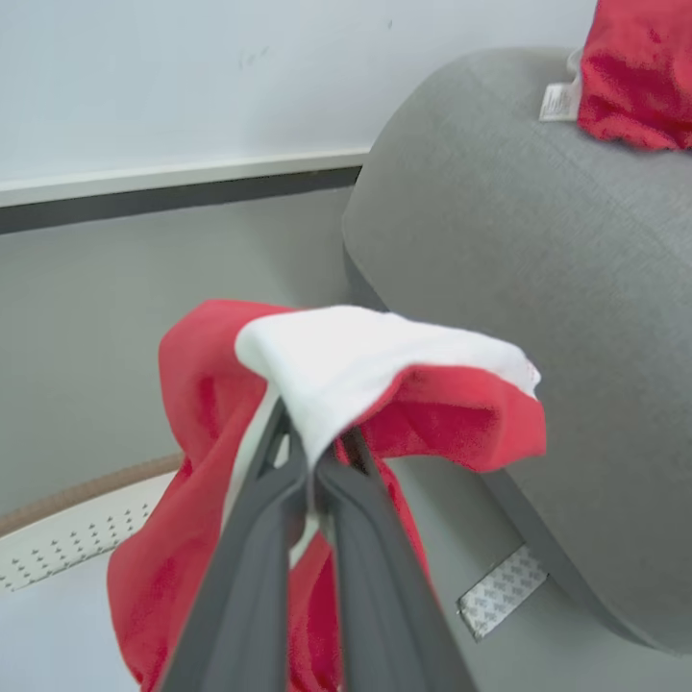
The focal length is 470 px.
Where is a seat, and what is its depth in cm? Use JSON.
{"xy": [645, 287], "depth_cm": 32.0}
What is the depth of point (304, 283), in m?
0.664
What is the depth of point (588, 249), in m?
0.341
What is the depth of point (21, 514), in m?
0.280
